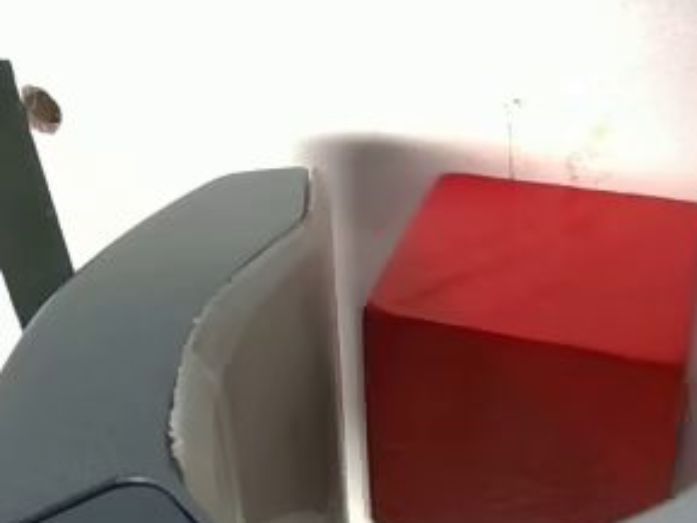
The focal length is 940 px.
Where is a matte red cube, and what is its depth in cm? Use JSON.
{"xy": [534, 304], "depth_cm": 11.6}
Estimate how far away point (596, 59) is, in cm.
13.3
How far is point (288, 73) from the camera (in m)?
0.153
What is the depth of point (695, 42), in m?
0.126
